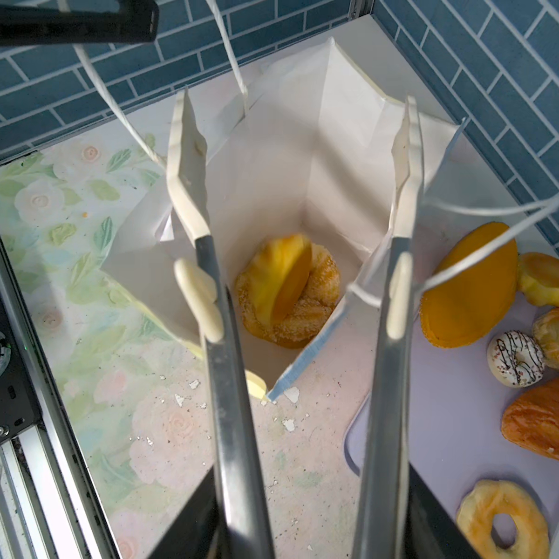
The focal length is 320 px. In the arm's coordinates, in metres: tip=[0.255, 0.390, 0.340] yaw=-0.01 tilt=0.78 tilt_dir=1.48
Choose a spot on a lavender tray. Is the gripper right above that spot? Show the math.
Lavender tray: at (431, 436)
Where the gripper would land: (281, 417)
Gap right in the picture ~ 0.194 m
Gap up in the picture ~ -0.021 m
Picture right, in the arm's axes = (cos(yaw), sin(yaw)) = (cos(-0.01), sin(-0.01)) = (1.000, -0.010)
Picture up, in the arm's axes = (-sin(yaw), cos(yaw)) = (0.010, 1.000)
Move = gap right * picture right + gap up * picture up = 0.194 * (1.000, -0.010) + (-0.021) * (0.010, 1.000) = (0.194, -0.023) m
New position = tip + move = (0.255, 0.390) + (0.194, -0.023) = (0.449, 0.367) m
Length of the move = sqrt(0.194**2 + (-0.023)**2) = 0.195 m
Lined up (within 0.02 m)? 0.195 >= 0.02, so no
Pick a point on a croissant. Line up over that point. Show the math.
Croissant: at (552, 416)
Where the gripper would land: (281, 417)
Gap right in the picture ~ 0.332 m
Gap up in the picture ~ 0.002 m
Picture right, in the arm's axes = (cos(yaw), sin(yaw)) = (cos(-0.01), sin(-0.01)) = (1.000, -0.010)
Picture up, in the arm's axes = (-sin(yaw), cos(yaw)) = (0.010, 1.000)
Move = gap right * picture right + gap up * picture up = 0.332 * (1.000, -0.010) + 0.002 * (0.010, 1.000) = (0.332, -0.001) m
New position = tip + move = (0.255, 0.390) + (0.332, -0.001) = (0.587, 0.389) m
Length of the move = sqrt(0.332**2 + (-0.001)**2) = 0.332 m
Already lined up (within 0.02 m)? 0.332 >= 0.02, so no
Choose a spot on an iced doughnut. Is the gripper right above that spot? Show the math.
Iced doughnut: at (515, 357)
Where the gripper would land: (281, 417)
Gap right in the picture ~ 0.309 m
Gap up in the picture ~ 0.070 m
Picture right, in the arm's axes = (cos(yaw), sin(yaw)) = (cos(-0.01), sin(-0.01)) = (1.000, -0.010)
Picture up, in the arm's axes = (-sin(yaw), cos(yaw)) = (0.010, 1.000)
Move = gap right * picture right + gap up * picture up = 0.309 * (1.000, -0.010) + 0.070 * (0.010, 1.000) = (0.310, 0.067) m
New position = tip + move = (0.255, 0.390) + (0.310, 0.067) = (0.565, 0.457) m
Length of the move = sqrt(0.310**2 + 0.067**2) = 0.317 m
Lined up (within 0.02 m)? 0.317 >= 0.02, so no
